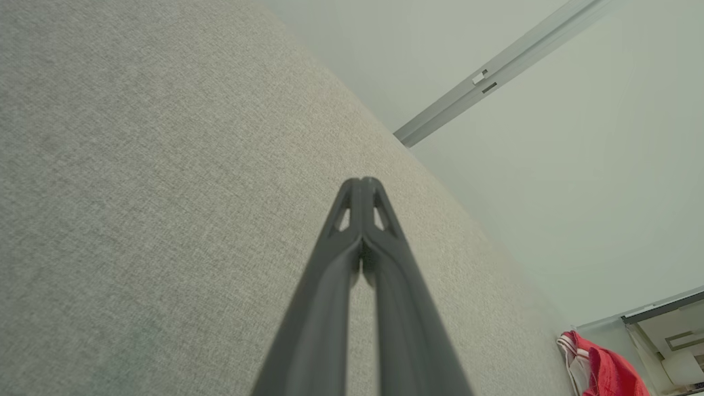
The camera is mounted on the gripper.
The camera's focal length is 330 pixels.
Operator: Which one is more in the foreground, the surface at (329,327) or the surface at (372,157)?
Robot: surface at (329,327)
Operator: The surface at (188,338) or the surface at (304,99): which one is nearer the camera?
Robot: surface at (188,338)
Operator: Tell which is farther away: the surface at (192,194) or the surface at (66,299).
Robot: surface at (192,194)
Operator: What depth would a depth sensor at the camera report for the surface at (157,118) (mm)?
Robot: 201
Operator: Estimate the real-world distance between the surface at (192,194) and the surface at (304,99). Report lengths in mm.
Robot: 175
